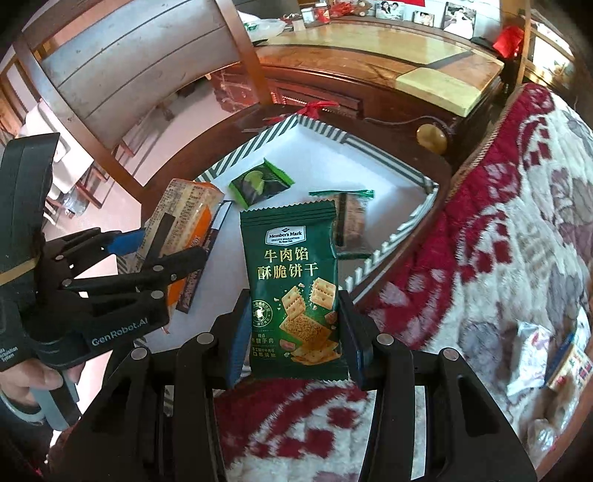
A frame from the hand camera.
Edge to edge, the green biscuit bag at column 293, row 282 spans 0.044 meters.
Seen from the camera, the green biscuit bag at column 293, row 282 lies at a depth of 0.112 meters.
